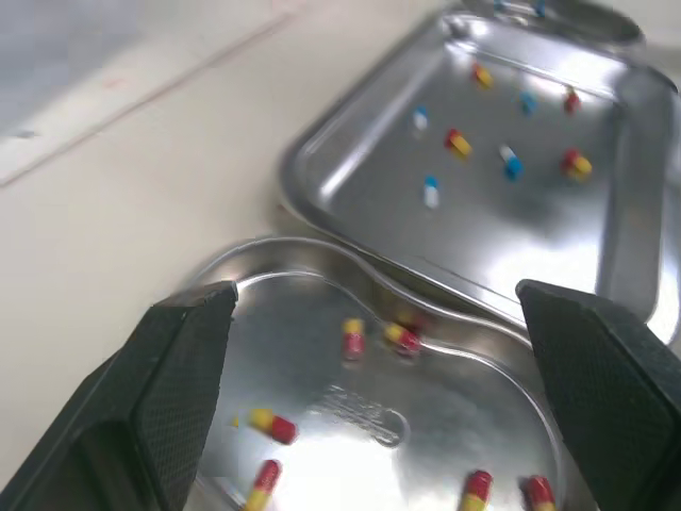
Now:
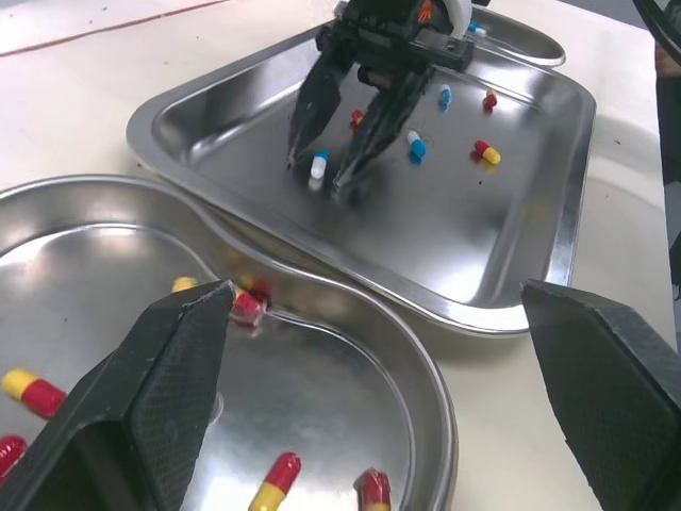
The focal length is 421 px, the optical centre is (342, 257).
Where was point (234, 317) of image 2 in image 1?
[397, 350]
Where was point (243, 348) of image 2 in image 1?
[410, 376]
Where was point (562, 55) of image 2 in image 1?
[638, 36]
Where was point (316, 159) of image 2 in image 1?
[427, 188]
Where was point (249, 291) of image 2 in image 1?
[407, 327]
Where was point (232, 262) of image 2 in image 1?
[387, 302]
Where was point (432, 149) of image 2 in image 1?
[526, 164]
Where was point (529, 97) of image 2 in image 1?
[609, 93]
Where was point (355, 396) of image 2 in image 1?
[507, 413]
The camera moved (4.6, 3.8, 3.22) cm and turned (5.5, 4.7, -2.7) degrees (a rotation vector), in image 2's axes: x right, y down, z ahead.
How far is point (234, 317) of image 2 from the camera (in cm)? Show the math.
Same point in image 1: (397, 350)
Lens distortion: small
With the camera's turn undone = (397, 350) rotated by (-5.5, -4.7, 2.7) degrees = (358, 394)
Shift in x = 358 − 234 = 124 px
Pixels from centre = 358 − 342 = 16 px
Depth = (focal length × move right − pixels from centre × move ahead) / shift = (421 × 4.6 − 16 × 3.22) / 124 = (1936.6 − 51.52) / 124 = 1885.08 / 124 = 15.2 cm
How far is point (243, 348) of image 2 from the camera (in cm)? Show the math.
Same point in image 1: (410, 376)
Lens distortion: small
With the camera's turn undone = (410, 376) rotated by (-5.5, -4.7, 2.7) degrees = (370, 422)
Shift in x = 370 − 243 = 127 px
Pixels from centre = 370 − 342 = 28 px
Depth = (focal length × move right − pixels from centre × move ahead) / shift = (421 × 4.6 − 28 × 3.22) / 127 = (1936.6 − 90.16) / 127 = 1846.44 / 127 = 14.5 cm
